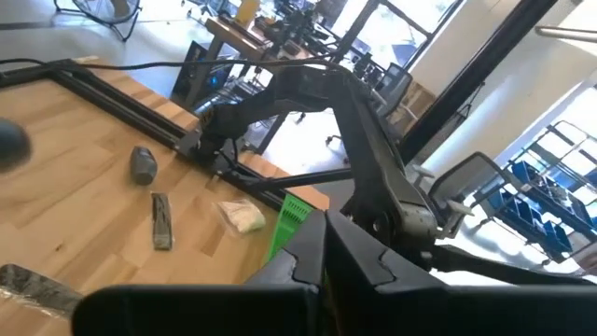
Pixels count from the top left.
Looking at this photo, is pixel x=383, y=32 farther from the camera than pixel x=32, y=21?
yep
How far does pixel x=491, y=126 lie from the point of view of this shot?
419 centimeters
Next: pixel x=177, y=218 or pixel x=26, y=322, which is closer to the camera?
pixel x=26, y=322
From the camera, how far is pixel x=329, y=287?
9 centimeters
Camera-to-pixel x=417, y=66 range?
458 centimeters
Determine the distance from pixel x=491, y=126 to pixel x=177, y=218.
470 centimeters
